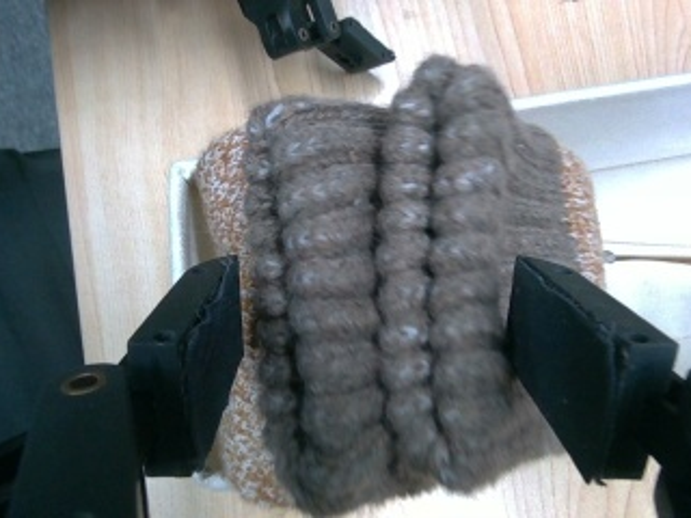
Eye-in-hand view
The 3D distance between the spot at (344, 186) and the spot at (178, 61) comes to 186 millimeters.
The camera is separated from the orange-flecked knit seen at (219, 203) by 117 millimeters.
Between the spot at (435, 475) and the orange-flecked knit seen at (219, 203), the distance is 84 millimeters.
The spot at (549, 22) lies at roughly 274 millimeters from the camera.
